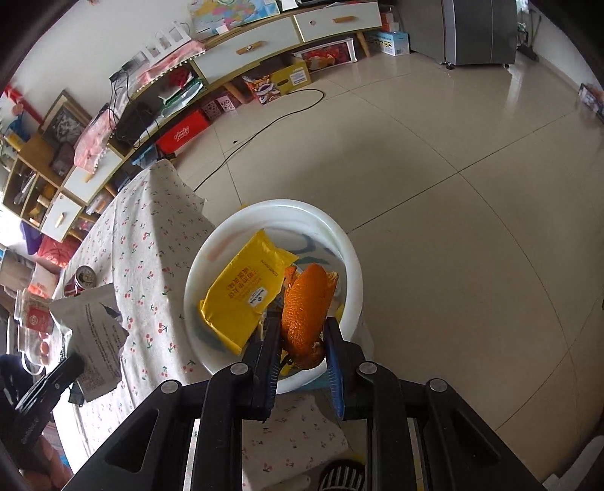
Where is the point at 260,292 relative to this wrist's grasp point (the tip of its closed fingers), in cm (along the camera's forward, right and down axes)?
(11.8, -4.7, -0.8)

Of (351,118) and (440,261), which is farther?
(351,118)

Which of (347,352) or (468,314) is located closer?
(347,352)

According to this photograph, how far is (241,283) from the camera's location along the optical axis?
24.1cm

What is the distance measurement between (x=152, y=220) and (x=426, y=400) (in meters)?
0.37

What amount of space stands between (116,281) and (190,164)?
31.47 inches

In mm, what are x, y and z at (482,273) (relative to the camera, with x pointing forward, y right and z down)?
(414, 405, 17)

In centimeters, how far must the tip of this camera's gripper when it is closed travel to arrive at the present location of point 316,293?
2.6

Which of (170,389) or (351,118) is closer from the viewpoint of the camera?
(170,389)

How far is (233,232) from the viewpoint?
25.6cm

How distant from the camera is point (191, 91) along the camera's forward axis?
707 millimetres

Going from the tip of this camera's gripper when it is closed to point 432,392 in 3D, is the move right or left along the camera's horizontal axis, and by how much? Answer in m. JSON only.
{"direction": "right", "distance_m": 0.042}

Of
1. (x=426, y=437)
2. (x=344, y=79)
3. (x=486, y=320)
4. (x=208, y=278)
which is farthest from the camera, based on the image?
(x=344, y=79)

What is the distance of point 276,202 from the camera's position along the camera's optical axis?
0.23m

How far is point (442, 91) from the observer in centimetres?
64.4

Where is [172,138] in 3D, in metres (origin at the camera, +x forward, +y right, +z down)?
(0.907, -0.659, -0.644)

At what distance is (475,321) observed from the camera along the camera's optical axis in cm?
38.8

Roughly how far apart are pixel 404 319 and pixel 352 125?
631 mm

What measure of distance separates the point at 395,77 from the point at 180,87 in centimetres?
97.8

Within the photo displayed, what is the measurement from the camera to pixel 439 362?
38.7 centimetres

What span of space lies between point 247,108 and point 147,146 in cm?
54.0

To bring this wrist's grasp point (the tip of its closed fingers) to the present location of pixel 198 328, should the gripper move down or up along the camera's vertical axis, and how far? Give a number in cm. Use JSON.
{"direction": "down", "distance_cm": 3.0}

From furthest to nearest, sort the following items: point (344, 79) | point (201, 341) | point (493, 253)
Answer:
1. point (344, 79)
2. point (493, 253)
3. point (201, 341)

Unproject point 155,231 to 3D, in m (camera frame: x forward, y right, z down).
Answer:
(0.280, -0.211, -0.049)

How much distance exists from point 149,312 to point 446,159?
765mm

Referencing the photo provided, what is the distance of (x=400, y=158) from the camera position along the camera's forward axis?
57.6cm

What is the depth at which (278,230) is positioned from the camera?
0.27 m
